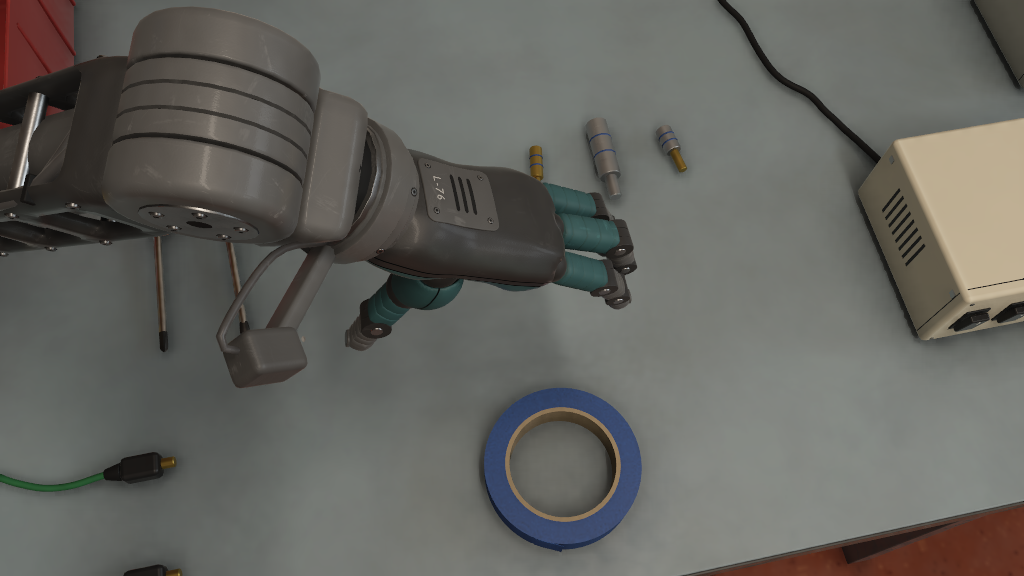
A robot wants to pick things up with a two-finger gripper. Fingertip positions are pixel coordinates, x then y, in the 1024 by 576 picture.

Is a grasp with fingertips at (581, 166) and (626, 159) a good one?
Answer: Yes

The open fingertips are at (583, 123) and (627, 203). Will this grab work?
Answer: Yes

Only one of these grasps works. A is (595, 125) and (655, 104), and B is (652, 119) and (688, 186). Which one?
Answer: B

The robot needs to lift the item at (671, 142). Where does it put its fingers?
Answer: [[653, 158], [689, 146]]

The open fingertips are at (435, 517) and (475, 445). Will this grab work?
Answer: No

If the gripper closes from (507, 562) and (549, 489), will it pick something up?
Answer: Yes

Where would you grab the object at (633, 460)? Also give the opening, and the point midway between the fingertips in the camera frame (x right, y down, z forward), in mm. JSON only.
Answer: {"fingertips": [[595, 481], [649, 497]], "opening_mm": 41, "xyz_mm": [80, 146, 648]}

